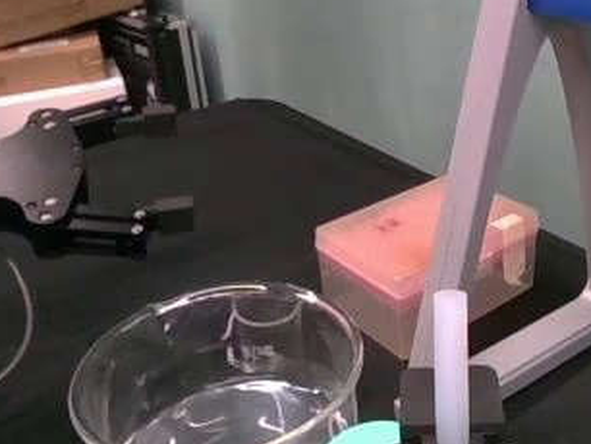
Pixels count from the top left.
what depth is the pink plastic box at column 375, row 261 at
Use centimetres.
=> 43.4
